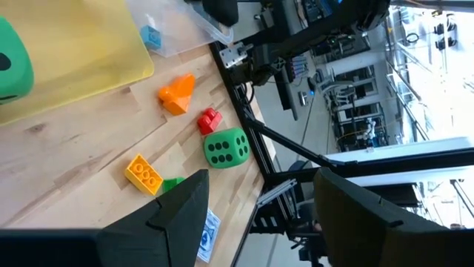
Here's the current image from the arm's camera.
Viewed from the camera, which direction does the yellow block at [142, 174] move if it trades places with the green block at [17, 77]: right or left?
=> Left.
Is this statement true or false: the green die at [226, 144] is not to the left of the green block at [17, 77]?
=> True.
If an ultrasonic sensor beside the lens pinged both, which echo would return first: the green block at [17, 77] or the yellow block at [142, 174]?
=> The green block.
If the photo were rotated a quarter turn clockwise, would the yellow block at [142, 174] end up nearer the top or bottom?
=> Top.
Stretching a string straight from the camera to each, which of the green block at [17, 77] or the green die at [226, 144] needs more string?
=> The green die.
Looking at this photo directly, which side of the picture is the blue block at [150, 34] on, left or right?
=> Left.
